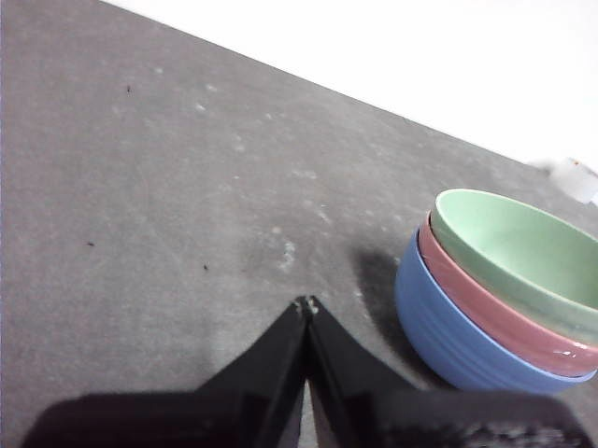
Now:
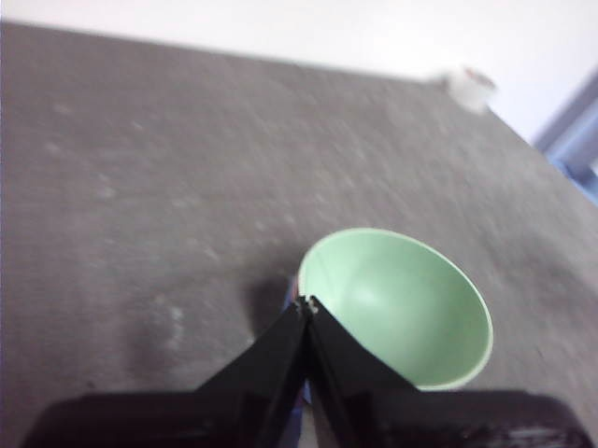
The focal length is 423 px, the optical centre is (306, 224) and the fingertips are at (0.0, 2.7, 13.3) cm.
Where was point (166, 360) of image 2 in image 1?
[276, 276]
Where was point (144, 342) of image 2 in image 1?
[257, 255]
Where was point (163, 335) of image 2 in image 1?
[276, 257]
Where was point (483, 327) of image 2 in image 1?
out of view
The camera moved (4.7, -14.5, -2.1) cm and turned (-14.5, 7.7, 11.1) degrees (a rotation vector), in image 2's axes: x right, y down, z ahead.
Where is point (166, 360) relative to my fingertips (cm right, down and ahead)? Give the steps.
Same point in image 1: (276, 276)
Lens distortion: small
Without the rotation = (276, 276) rotated by (14.5, -7.7, -11.1) degrees = (218, 179)
Disparity in y = 179 − 360 = -181 px
Pixels from centre = 179 − 224 = -45 px
Depth = (focal length × move down − pixels from centre × move ahead) / disparity = (423 × (-14.5) − (-45) × (-2.1)) / (-181) = (-6133.5 − 94.5) / (-181) = -6228 / (-181) = 34.4 cm
Right of the camera = (x − centre x) × depth / focal length = (166 − 306) × 34.4 / 423 = -11.4 cm
Down from the camera = (y − centre y) × depth / focal length = (360 − 224) × 34.4 / 423 = 11.1 cm
From the fingertips = (right, down, depth) − fingertips = (-11.4, 11.1, 34.4) − (0.0, 2.7, 13.3) = (-11.4, 8.4, 21.1) cm
Would closing now pinch that exact spot? no
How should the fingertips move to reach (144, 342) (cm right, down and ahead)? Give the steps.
Same point in image 1: (257, 255)
Lens distortion: small
Without the rotation = (257, 255) rotated by (14.5, -7.7, -11.1) degrees = (194, 162)
Disparity in y = 162 − 342 = -180 px
Pixels from centre = 162 − 224 = -62 px
Depth = (focal length × move down − pixels from centre × move ahead) / disparity = (423 × (-14.5) − (-62) × (-2.1)) / (-180) = (-6133.5 − 130.2) / (-180) = -6263.7 / (-180) = 34.8 cm
Right of the camera ≈ -13.2 cm
Down from the camera ≈ 9.6 cm
From the fingertips = (right, down, depth) − fingertips = (-13.2, 9.6, 34.8) − (0.0, 2.7, 13.3) = (-13.2, 6.9, 21.5) cm
Would closing now pinch that exact spot? no
